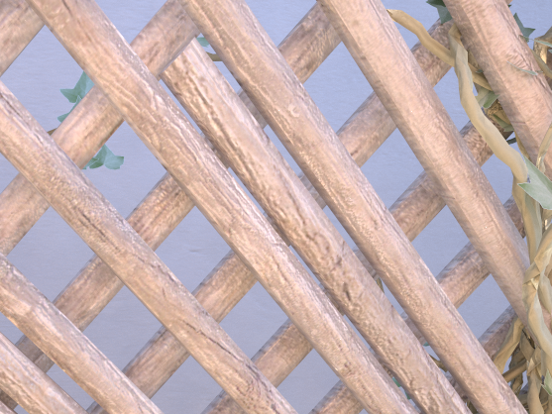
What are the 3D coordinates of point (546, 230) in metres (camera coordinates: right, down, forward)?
(0.21, 0.02, 0.72)

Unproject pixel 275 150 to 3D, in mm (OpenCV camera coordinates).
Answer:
(-1, -37, 681)

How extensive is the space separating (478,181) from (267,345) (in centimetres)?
21

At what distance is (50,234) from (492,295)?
3.78ft

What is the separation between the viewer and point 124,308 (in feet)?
6.85

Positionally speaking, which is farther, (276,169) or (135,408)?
(276,169)

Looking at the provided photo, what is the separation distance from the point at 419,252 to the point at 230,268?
1609 mm

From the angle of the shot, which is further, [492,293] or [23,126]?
[492,293]

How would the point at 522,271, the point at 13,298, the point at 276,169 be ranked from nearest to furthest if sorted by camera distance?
the point at 13,298 < the point at 276,169 < the point at 522,271

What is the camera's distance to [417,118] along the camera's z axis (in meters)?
0.72

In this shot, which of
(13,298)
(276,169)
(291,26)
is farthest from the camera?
(291,26)

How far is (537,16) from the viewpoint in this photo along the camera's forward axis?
2.36 meters

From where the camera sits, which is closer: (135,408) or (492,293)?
(135,408)

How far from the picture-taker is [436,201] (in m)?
0.79

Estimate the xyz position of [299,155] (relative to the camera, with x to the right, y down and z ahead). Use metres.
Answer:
(0.02, -0.03, 0.69)

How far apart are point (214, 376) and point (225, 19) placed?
24 centimetres

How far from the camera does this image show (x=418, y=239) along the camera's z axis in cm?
228

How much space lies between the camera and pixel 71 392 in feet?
6.72

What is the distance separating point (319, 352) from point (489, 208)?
174 mm

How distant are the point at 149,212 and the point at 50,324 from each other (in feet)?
0.44

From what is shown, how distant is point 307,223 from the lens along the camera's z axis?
2.25 feet

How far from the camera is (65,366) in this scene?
2.03ft

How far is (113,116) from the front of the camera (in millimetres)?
696
